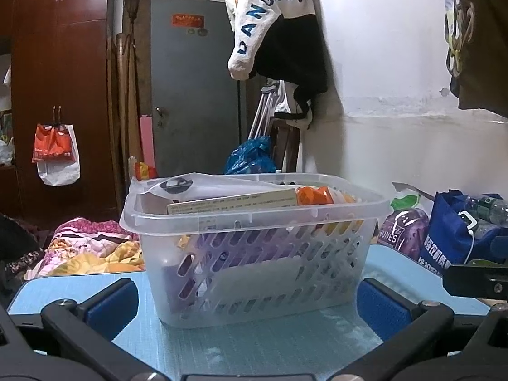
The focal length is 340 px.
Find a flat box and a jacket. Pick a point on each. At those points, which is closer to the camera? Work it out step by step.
Flat box: pixel (233, 202), depth ≈ 31.0 cm
Jacket: pixel (278, 32), depth ≈ 130.5 cm
Comparison: 31.0 < 130.5
Closer to the camera: flat box
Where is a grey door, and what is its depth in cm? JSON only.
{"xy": [192, 87], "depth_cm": 260.1}
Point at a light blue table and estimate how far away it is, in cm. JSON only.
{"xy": [273, 345], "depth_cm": 30.9}
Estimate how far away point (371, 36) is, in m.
1.106
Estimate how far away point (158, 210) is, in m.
0.356
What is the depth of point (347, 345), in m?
0.303
